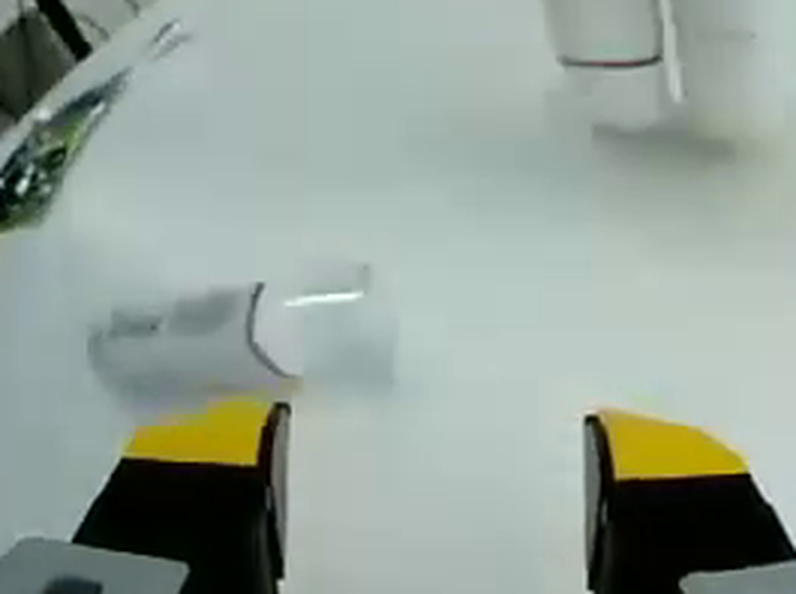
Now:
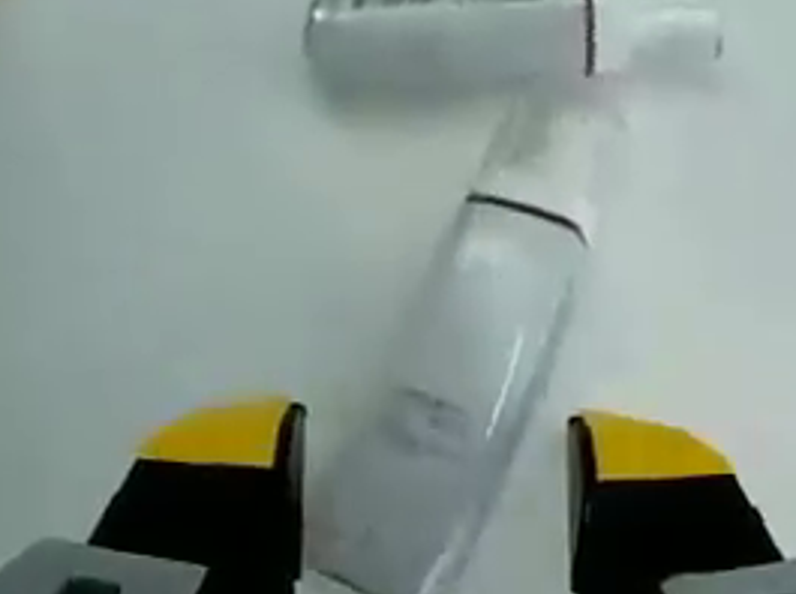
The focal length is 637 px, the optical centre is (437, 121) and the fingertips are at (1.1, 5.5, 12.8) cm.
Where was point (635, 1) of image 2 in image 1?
[298, 317]
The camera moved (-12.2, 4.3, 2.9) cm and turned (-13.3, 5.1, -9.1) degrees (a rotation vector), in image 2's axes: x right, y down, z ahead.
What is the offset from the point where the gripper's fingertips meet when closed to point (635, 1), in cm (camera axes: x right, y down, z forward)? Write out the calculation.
Match in image 1: (298, 317)
Lens distortion: small
Corrected for the turn = (298, 317) rotated by (13.3, -5.1, 9.1) degrees = (226, 139)
Parallax in x = 226 - 635 = -409 px
Pixels from centre = 226 - 437 = -211 px
Depth = (focal length * move right - pixels from centre * move ahead) / parallax = (637 * (-12.2) - (-211) * 2.9) / (-409) = (-7771.4 - (-611.9)) / (-409) = -7159.5 / (-409) = 17.5 cm
Right of the camera: about 5.7 cm
Down from the camera: about -3.5 cm
From the fingertips = (right, down, depth) - fingertips = (5.7, -3.5, 17.5) - (1.1, 5.5, 12.8) = (4.6, -9.0, 4.7) cm
Between the fingers? no
